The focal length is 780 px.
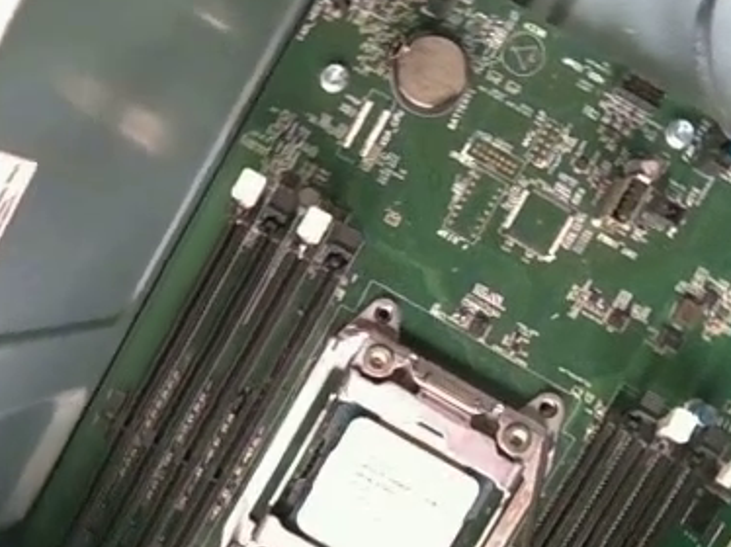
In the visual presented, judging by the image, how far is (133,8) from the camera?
13.3 centimetres

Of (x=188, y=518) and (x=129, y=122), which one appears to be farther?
(x=188, y=518)

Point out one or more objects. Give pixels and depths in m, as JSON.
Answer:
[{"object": "cpu", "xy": [387, 495], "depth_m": 0.221}]

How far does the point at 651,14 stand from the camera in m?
0.244

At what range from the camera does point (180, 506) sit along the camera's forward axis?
229mm

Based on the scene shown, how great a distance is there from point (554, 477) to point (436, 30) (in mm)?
137

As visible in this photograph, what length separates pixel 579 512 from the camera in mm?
227

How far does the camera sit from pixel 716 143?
0.230 m

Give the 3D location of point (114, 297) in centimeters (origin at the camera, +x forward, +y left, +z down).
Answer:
(20.5, 6.7, 0.7)

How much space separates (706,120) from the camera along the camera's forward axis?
230 millimetres

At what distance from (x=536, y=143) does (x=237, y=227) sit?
91mm

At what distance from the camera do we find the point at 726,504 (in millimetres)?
219

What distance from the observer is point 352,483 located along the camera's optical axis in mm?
221

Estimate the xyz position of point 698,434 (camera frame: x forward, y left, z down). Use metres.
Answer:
(0.215, -0.093, 0.045)

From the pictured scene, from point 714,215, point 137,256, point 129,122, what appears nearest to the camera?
point 129,122

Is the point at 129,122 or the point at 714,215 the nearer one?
the point at 129,122

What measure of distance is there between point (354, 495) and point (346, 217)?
0.081 metres

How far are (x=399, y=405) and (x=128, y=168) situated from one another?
102 millimetres
